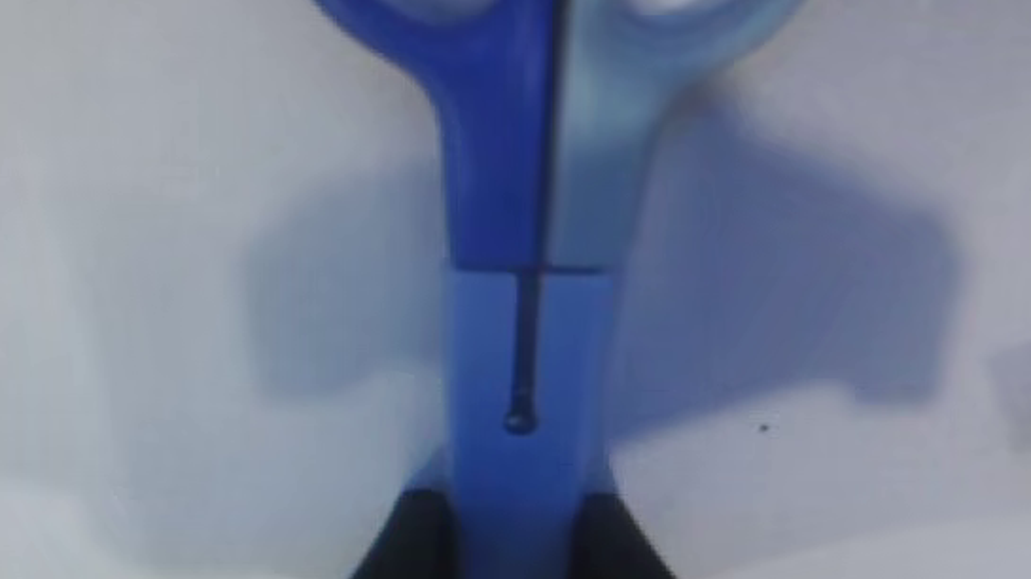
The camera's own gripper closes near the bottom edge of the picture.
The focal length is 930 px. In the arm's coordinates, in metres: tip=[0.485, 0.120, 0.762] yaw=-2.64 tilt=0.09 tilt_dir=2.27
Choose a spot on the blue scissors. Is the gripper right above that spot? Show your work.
Blue scissors: pixel (528, 140)
Where the gripper would land: (511, 561)
Error right in the picture ≈ 0.001 m
Error up in the picture ≈ 0.056 m
Picture right, in the arm's axes = (cos(yaw), sin(yaw)) = (cos(-2.64), sin(-2.64)) = (-0.877, -0.481)
Picture up, in the arm's axes = (-sin(yaw), cos(yaw)) = (0.481, -0.877)
Move = error right × picture right + error up × picture up = 0.001 × (-0.877, -0.481) + 0.056 × (0.481, -0.877) = (0.026, -0.050) m
Goal = tip + move = (0.485, 0.120) + (0.026, -0.050) = (0.511, 0.070) m
Distance to move = √(0.026² + (-0.050)²) = 0.056 m
Lined up (within 0.02 m)? 0.056 ≥ 0.02, so no
